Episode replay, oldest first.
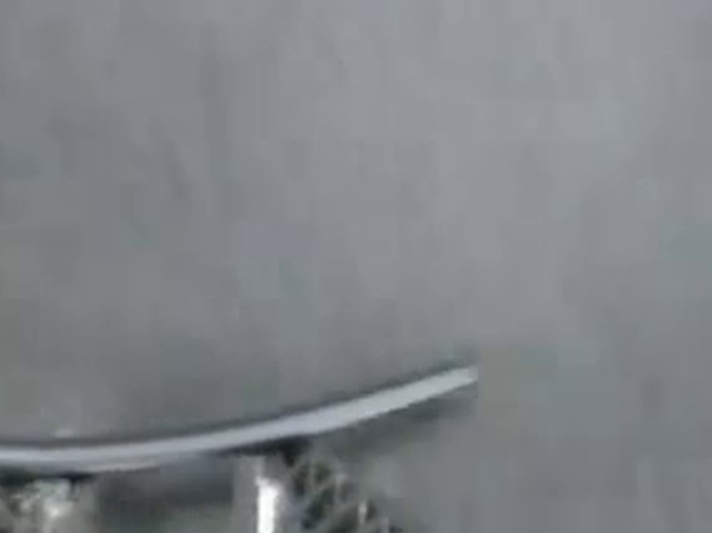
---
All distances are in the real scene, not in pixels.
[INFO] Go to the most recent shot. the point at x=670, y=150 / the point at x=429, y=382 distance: 1.4 in.
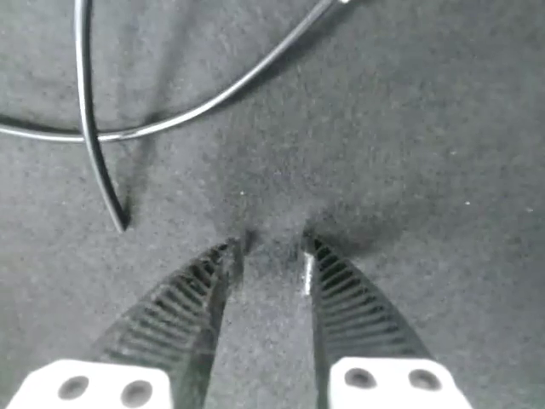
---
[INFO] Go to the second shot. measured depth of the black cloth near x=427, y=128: 4.1 in.
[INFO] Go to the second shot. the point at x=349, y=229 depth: 4.5 in.
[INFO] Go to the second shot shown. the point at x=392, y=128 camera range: 4.1 in.
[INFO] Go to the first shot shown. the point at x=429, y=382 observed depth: 5.2 in.
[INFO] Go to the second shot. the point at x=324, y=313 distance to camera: 3.6 in.
